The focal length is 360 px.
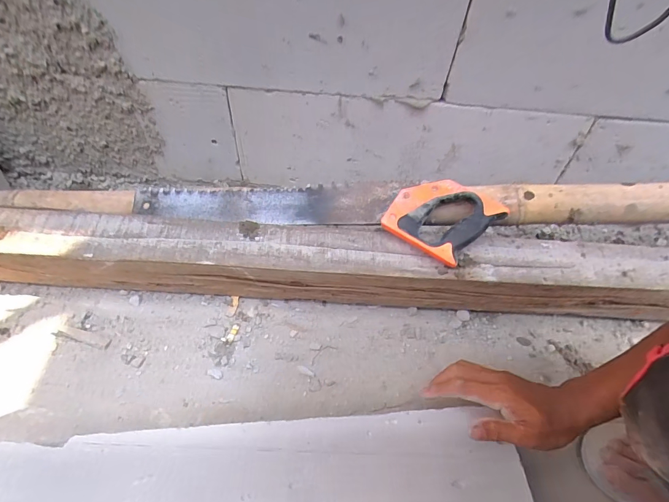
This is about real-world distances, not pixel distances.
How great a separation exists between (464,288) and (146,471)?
0.462 metres

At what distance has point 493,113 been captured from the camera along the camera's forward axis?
601mm

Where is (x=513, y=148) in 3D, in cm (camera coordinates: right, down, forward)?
(32.1, -18.3, 65.1)

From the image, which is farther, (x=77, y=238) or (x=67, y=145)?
(x=67, y=145)

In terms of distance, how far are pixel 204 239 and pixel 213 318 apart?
136mm

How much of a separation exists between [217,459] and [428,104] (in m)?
0.585

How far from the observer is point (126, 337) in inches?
21.85

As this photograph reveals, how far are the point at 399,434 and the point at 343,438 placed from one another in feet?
0.218

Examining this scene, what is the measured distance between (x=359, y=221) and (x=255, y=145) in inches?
10.78

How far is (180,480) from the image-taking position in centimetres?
38.6

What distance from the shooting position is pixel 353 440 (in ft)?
1.373

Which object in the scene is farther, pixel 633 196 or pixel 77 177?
pixel 77 177

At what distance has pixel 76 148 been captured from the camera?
702 mm

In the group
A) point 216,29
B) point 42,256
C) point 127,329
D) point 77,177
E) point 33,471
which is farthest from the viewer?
point 77,177

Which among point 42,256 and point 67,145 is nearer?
point 42,256

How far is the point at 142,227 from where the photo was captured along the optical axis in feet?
1.752

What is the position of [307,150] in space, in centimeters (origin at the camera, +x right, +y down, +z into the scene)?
(-5.0, -18.8, 67.6)

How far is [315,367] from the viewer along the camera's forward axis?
0.547 metres

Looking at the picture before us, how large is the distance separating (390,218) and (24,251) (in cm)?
52.1

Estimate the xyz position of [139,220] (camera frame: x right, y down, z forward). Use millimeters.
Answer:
(-290, -46, 538)

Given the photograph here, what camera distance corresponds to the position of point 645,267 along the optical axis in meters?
0.539

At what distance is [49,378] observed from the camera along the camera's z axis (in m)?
0.515

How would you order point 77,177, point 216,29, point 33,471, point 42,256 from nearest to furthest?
1. point 33,471
2. point 42,256
3. point 216,29
4. point 77,177
